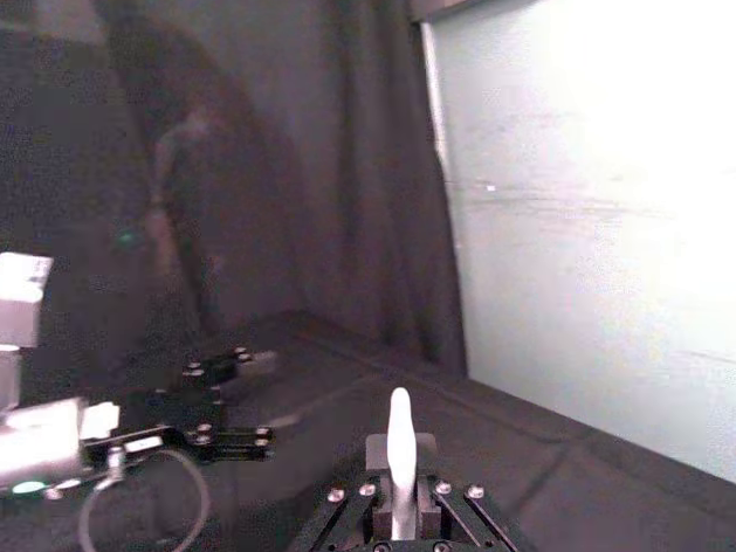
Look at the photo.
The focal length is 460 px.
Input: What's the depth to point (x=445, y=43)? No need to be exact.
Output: 81 cm
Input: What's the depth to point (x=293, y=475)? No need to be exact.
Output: 45 cm
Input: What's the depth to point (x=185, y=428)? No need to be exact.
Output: 35 cm
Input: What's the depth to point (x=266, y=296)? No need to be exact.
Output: 89 cm
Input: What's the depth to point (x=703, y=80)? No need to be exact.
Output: 54 cm
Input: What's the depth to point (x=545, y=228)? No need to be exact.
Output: 76 cm
